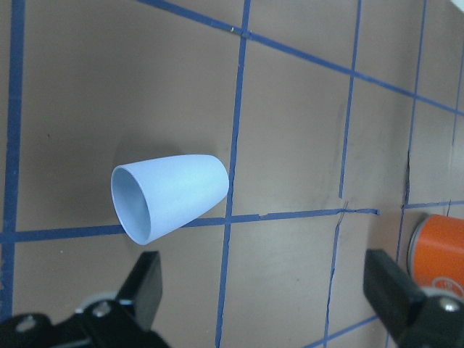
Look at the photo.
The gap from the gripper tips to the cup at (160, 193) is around sixteen centimetres.
